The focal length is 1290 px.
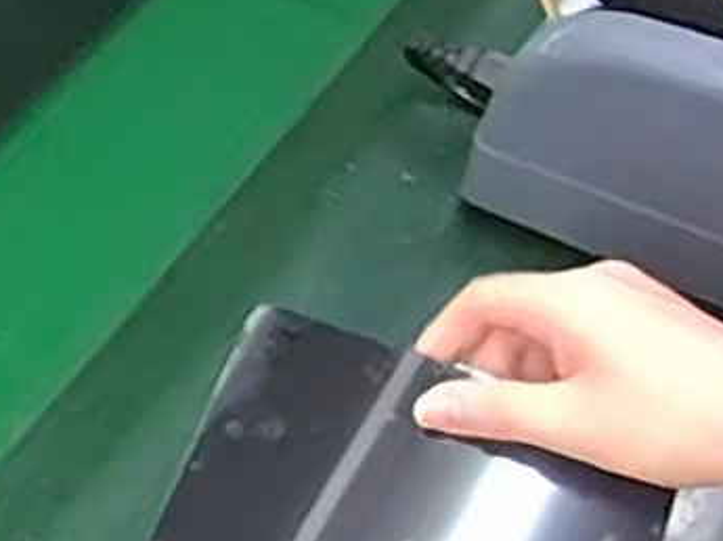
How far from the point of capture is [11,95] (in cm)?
80.8

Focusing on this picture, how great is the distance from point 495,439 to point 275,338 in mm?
91

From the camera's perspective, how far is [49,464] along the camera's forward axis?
55.7 cm

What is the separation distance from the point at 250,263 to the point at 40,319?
0.103 meters

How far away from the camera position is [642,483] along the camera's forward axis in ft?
1.415

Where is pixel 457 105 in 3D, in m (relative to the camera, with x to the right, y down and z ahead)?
(0.049, -0.083, 0.650)

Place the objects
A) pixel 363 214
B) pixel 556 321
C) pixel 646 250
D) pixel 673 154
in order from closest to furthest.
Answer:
pixel 556 321
pixel 673 154
pixel 646 250
pixel 363 214

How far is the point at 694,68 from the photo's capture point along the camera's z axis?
474mm

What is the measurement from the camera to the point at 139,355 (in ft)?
1.933

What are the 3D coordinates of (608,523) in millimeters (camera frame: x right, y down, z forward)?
(84, 86, 432)

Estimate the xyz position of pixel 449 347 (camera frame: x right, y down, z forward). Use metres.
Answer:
(0.032, 0.027, 0.460)

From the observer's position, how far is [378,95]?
0.660 m

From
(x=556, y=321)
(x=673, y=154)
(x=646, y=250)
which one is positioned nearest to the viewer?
(x=556, y=321)

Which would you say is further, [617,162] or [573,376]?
[617,162]

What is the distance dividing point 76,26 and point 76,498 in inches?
13.75

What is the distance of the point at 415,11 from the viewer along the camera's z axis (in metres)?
0.670

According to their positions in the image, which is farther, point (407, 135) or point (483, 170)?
point (407, 135)

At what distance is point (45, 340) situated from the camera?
0.614 m

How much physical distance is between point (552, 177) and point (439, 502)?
172 mm

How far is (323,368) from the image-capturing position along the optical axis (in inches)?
18.45

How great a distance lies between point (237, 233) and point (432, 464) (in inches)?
8.06

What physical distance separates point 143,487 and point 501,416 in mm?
187

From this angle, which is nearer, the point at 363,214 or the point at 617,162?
the point at 617,162
